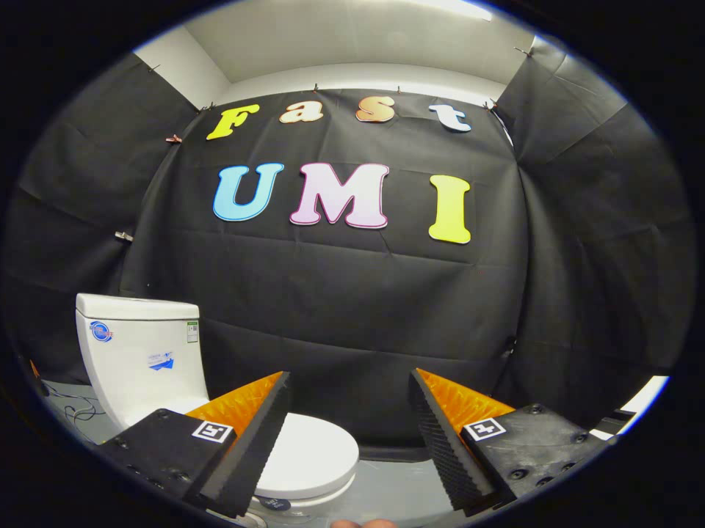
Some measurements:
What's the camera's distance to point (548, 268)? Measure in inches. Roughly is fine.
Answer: Approximately 25 inches
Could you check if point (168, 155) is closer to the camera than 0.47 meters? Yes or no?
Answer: No
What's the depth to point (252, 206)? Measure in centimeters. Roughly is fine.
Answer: Approximately 96 centimeters
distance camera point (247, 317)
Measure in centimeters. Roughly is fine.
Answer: Approximately 81 centimeters
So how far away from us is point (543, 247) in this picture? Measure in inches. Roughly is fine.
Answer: Approximately 27 inches
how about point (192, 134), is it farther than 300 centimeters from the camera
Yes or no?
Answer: No
